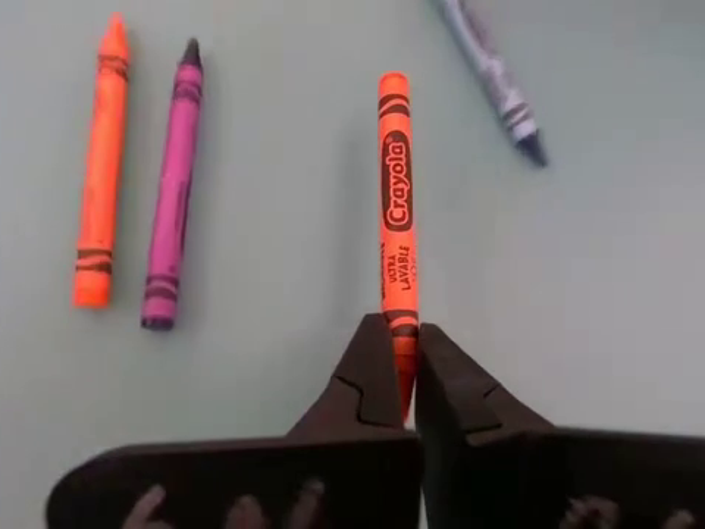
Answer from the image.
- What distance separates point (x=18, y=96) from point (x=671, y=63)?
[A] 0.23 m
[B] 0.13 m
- A
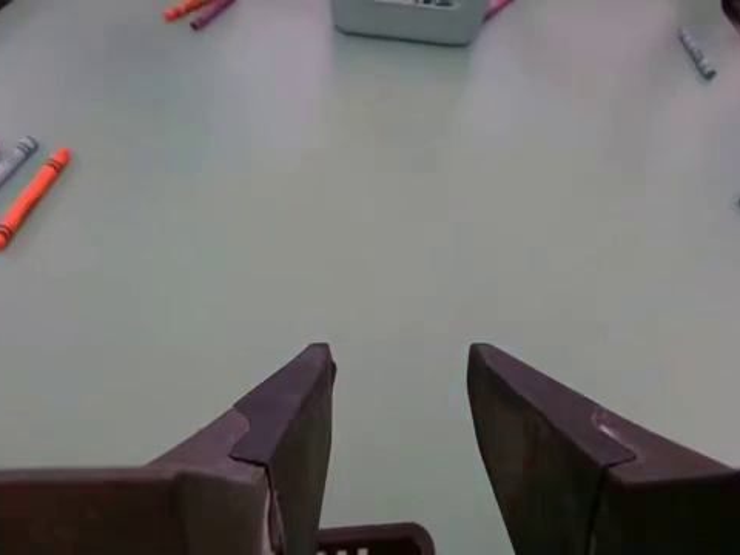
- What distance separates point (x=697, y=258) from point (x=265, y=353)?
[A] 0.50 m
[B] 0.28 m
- B
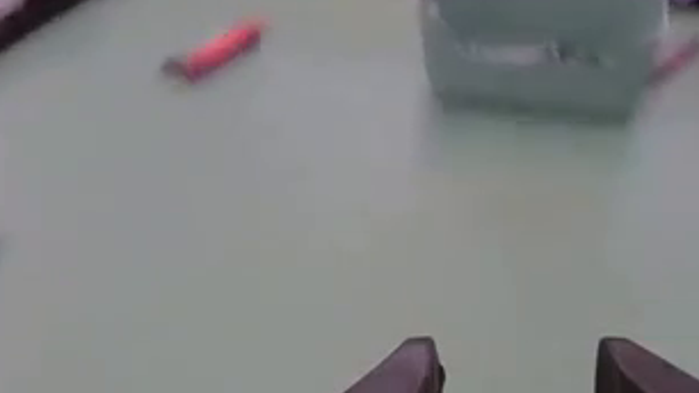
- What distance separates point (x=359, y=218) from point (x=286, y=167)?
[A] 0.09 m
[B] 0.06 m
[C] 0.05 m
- B
